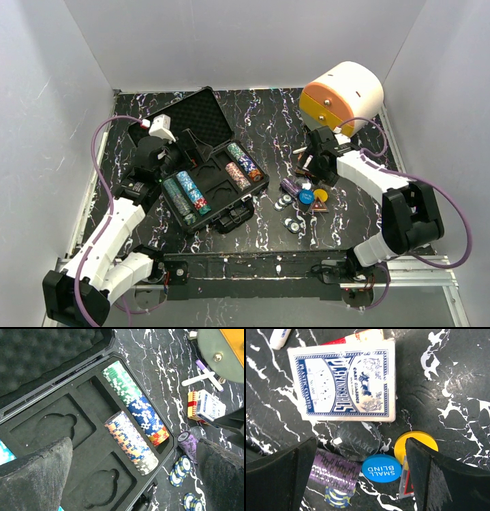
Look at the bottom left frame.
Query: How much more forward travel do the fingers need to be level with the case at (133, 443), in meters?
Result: 0.089m ahead.
